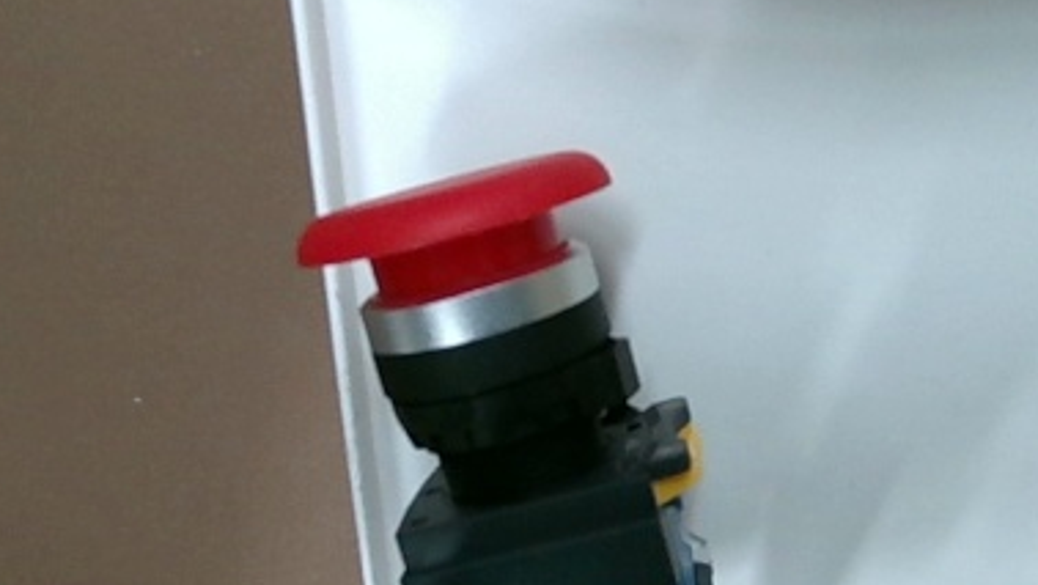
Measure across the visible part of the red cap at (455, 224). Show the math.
Actual span ≈ 1.3 cm
Edges: (442, 179), (474, 287)
Span in pixels = √((474 − 442)² + (287 − 179)²) = 113 px
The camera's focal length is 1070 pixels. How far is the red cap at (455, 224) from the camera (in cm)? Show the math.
Depth = focal length × actual span / span in pixels = 1070 × 1.3 / 113 = 12.3 cm
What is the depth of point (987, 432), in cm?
22.6
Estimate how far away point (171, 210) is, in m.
0.310
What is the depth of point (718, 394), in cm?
22.2
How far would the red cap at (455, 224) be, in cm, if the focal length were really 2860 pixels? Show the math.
Depth = focal length × actual span / span in pixels = 2860 × 1.3 / 113 = 32.9 cm
